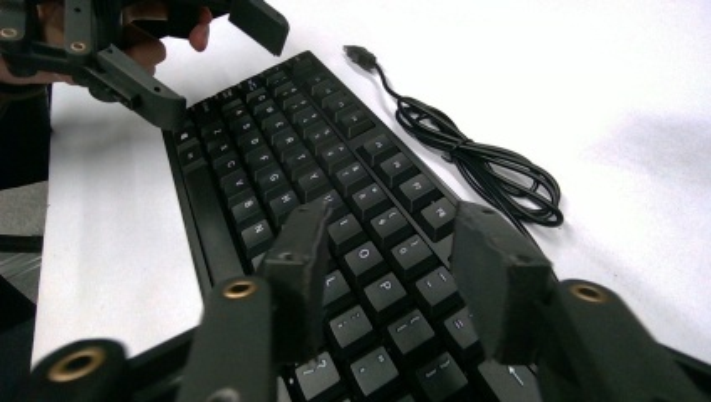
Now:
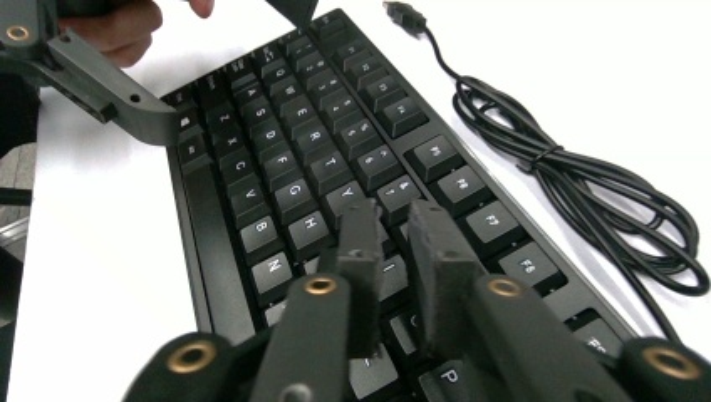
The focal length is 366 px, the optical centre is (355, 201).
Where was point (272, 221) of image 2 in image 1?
[257, 200]
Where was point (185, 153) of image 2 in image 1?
[185, 158]
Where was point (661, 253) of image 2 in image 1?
[539, 207]
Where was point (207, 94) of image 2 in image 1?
[202, 115]
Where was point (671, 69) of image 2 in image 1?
[551, 88]
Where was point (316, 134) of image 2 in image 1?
[290, 139]
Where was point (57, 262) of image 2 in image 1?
[72, 250]
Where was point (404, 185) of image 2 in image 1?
[356, 168]
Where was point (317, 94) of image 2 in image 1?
[291, 111]
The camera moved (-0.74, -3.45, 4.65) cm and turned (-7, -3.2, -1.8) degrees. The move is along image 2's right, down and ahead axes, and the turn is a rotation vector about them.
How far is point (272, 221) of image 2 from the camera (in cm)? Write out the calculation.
Same point in image 1: (257, 200)
Lens distortion: small
With the camera's turn undone = (257, 200) rotated by (7, 3.2, 1.8) degrees = (279, 153)
Shift in y = 153 − 221 = -68 px
Pixels from centre = 153 − 201 = -48 px
Depth = (focal length × move down − pixels from centre × move ahead) ÷ shift = (366 × (-3.45) − (-48) × 4.65) ÷ (-68) = (-1262.7 − (-223.2)) ÷ (-68) = -1039.5 ÷ (-68) = 15.3 cm
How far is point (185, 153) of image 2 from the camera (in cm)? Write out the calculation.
Same point in image 1: (185, 158)
Lens distortion: small
With the camera's turn undone = (185, 158) rotated by (7, 3.2, 1.8) degrees = (208, 108)
Shift in y = 108 − 153 = -45 px
Pixels from centre = 108 − 201 = -93 px
Depth = (focal length × move down − pixels from centre × move ahead) ÷ shift = (366 × (-3.45) − (-93) × 4.65) ÷ (-45) = (-1262.7 − (-432.45)) ÷ (-45) = -830.25 ÷ (-45) = 18.4 cm
